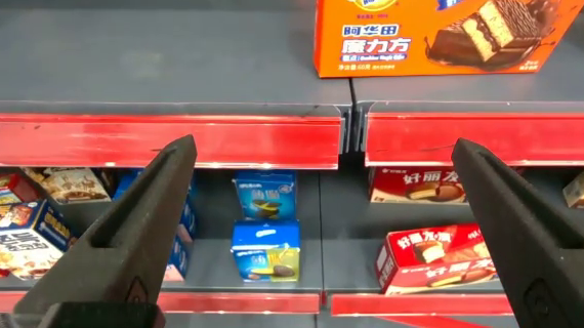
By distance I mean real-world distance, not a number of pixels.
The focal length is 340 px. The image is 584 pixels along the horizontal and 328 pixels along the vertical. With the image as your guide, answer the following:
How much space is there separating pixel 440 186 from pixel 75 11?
0.58 m

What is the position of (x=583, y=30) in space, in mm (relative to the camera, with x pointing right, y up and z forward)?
(263, 121, 288)

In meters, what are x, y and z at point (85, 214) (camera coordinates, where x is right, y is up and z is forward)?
(-0.385, -0.095, 0.636)

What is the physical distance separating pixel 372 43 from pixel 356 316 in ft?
1.62

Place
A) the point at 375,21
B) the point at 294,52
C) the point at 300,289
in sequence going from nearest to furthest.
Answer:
the point at 375,21 → the point at 294,52 → the point at 300,289

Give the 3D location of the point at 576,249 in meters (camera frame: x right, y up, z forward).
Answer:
(0.066, -0.020, 0.075)

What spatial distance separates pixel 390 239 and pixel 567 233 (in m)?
0.43

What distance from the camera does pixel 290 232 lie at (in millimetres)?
478

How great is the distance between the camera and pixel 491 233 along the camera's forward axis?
0.322 feet

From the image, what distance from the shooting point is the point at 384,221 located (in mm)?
618

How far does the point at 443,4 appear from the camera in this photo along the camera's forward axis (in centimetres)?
20.9

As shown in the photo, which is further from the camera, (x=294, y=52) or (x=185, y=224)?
(x=185, y=224)

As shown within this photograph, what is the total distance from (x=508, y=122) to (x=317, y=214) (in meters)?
0.43

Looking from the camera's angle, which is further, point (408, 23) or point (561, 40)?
point (561, 40)

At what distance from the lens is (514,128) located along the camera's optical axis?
23.4 centimetres

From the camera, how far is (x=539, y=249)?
0.08 m

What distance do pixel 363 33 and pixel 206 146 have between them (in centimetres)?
13.7

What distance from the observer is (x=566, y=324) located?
69 mm

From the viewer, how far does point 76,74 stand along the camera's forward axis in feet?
0.88

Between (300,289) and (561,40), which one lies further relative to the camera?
(300,289)

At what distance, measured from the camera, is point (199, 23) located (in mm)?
310

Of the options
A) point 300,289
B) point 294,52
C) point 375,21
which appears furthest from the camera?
point 300,289

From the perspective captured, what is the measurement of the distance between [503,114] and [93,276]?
0.26m
